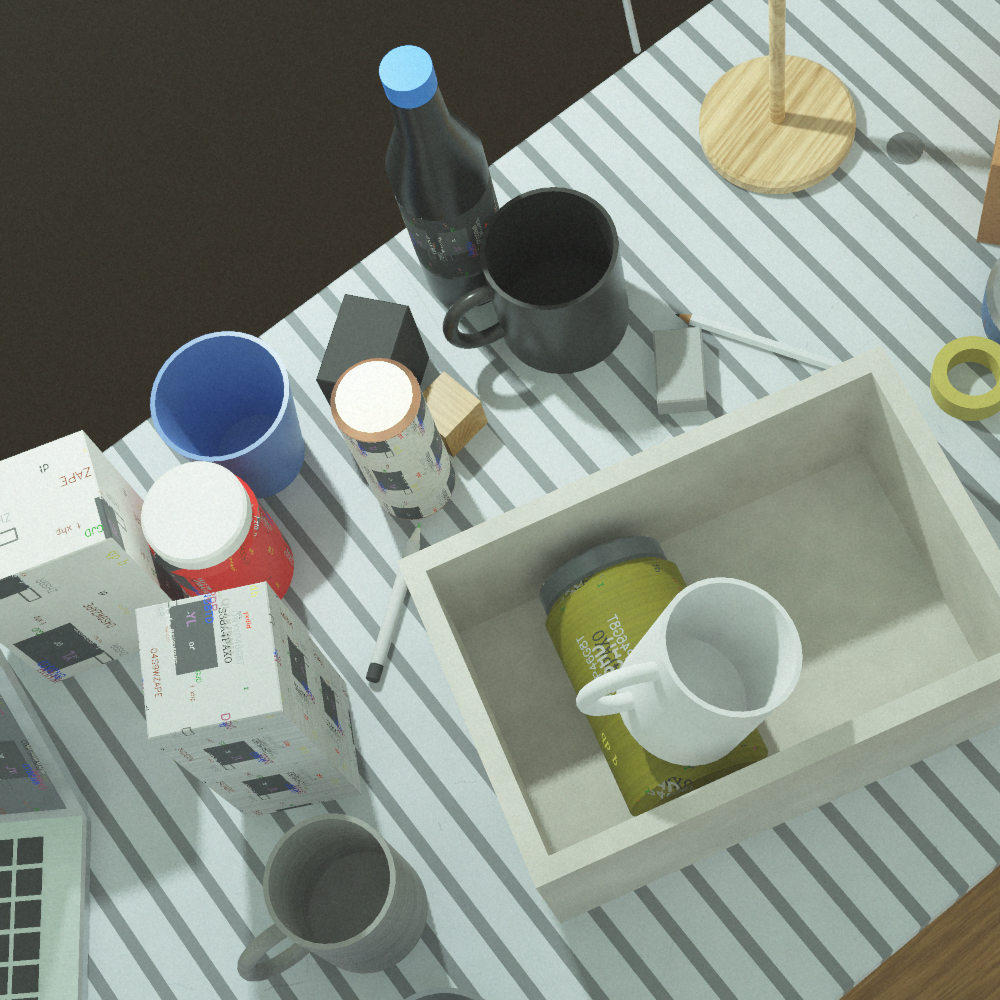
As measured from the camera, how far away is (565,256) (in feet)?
4.004

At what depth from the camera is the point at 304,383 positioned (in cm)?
122.0

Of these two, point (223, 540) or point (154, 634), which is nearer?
point (154, 634)

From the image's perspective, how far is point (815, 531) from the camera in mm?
1131

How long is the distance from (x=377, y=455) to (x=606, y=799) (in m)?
0.244

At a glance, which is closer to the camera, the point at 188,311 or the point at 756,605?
the point at 756,605

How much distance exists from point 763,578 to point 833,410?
0.120 meters

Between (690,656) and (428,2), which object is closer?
(690,656)

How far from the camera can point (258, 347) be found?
113.3 cm

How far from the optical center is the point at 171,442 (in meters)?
1.111

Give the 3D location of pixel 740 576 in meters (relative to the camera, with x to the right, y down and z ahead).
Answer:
(0.147, 0.047, 1.127)

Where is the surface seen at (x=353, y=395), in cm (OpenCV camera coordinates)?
(-8.4, -6.0, 106.2)

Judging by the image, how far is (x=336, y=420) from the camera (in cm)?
106.1

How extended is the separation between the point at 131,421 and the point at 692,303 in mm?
820

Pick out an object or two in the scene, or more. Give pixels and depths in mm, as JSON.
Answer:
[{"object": "box", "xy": [73, 559], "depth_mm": 1021}, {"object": "pen", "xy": [391, 614], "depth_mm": 1143}]

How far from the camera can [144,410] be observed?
185.4cm

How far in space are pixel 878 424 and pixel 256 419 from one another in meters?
0.405

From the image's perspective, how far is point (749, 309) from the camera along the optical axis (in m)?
1.196
